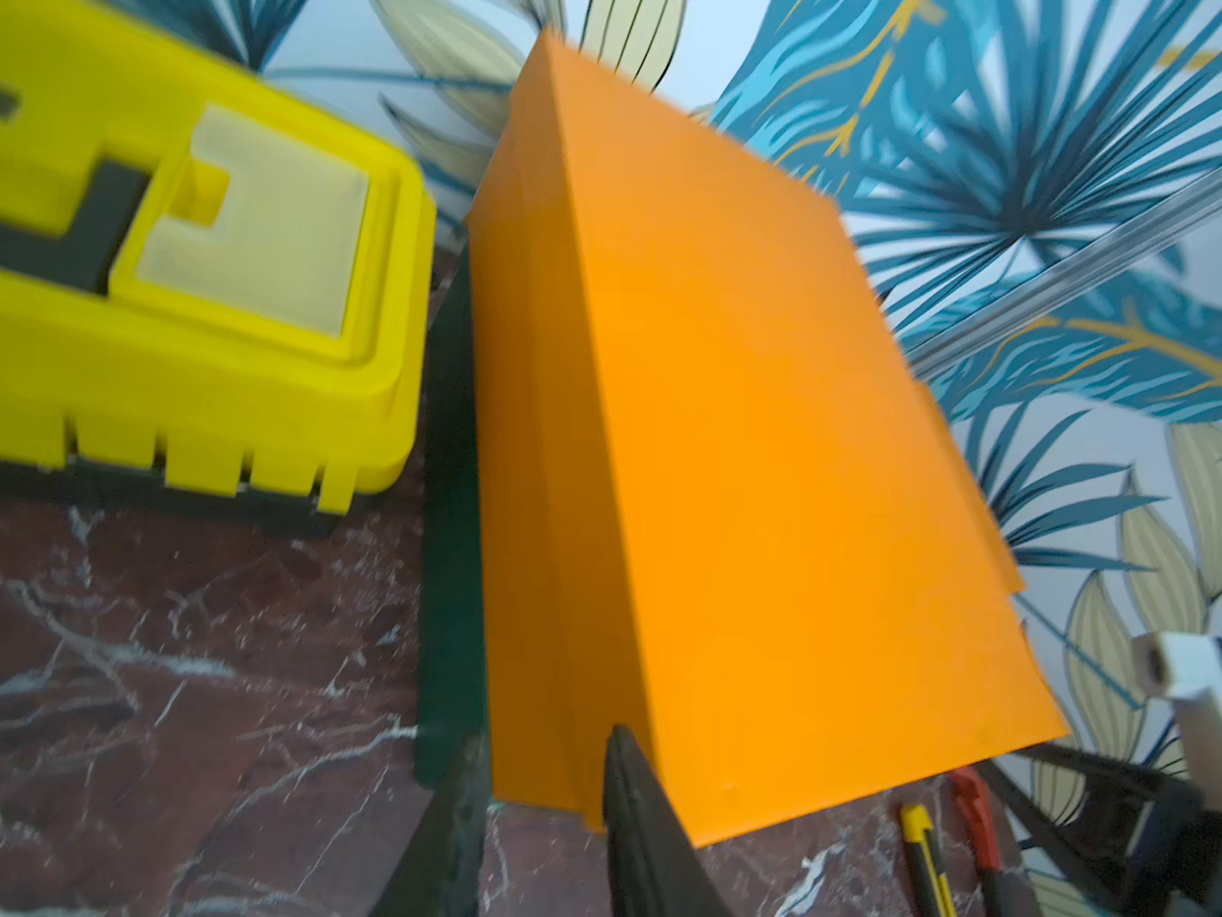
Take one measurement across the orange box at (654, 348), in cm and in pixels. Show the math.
Actual size ~ 33.1 cm
Edges: (562, 45), (797, 815)
Size in the image = sqrt((797 - 562)**2 + (815 - 45)**2) = 805 px
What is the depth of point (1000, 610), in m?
0.256
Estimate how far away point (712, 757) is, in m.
0.145
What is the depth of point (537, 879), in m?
0.324
